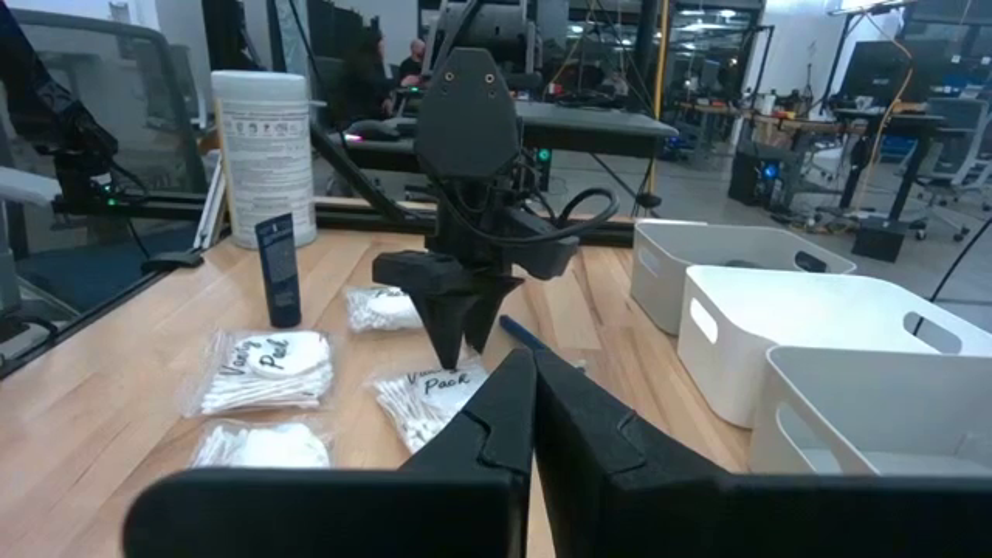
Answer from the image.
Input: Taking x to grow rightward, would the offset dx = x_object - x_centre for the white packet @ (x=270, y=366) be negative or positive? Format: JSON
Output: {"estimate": "negative"}
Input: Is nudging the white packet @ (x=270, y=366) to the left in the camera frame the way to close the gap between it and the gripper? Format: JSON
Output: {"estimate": "no"}
